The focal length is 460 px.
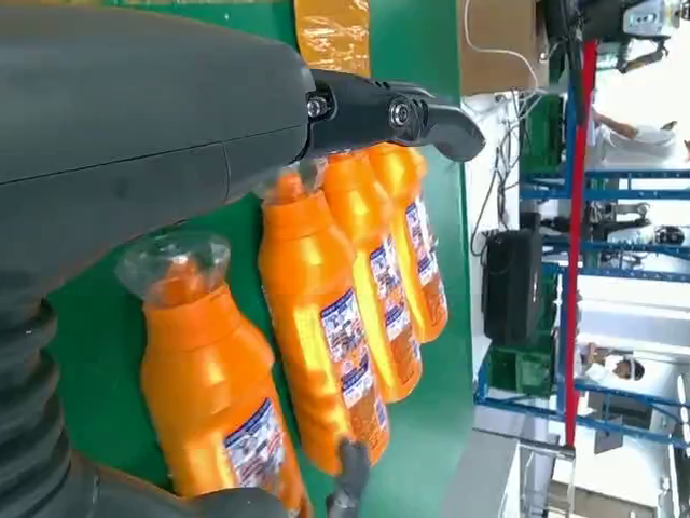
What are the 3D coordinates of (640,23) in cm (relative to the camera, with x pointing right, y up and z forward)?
(191.1, 152.4, 286.7)

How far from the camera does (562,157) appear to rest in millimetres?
2272

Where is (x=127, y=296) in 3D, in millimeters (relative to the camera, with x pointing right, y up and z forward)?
(-130, -22, 283)

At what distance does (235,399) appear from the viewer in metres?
0.275

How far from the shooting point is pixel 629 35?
2918 millimetres

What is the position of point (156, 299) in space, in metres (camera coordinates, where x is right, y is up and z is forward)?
(-0.103, -0.022, 0.258)

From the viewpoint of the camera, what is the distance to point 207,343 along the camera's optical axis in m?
0.269

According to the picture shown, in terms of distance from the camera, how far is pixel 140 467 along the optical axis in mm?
300

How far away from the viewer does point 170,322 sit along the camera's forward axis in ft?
0.857

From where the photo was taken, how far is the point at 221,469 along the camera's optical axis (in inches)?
10.94

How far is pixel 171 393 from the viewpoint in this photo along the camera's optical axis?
0.877 ft

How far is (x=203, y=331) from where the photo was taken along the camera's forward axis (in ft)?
0.875
